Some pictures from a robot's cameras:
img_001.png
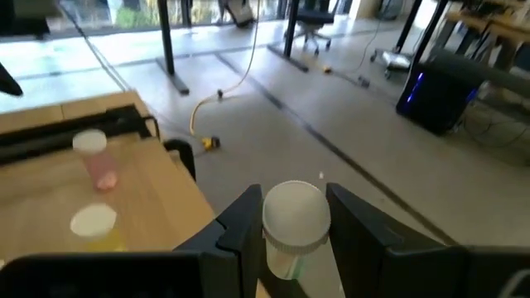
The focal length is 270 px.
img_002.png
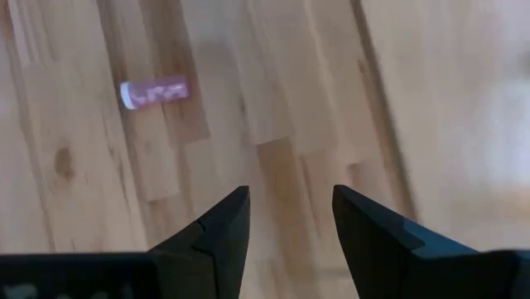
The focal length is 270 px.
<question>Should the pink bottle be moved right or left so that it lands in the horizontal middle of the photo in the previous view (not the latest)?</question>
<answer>right</answer>
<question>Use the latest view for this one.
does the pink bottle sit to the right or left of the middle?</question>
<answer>left</answer>
